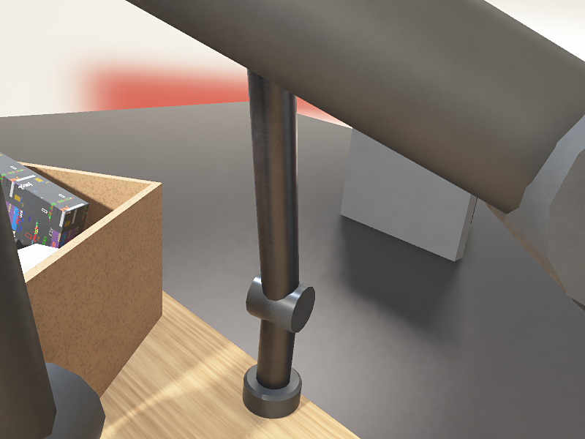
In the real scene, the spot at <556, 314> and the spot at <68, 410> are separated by 2405 millimetres, point to point.
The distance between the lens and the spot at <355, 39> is 211 millimetres.
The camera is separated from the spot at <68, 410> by 393 millimetres.
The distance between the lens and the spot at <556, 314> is 2332 millimetres.
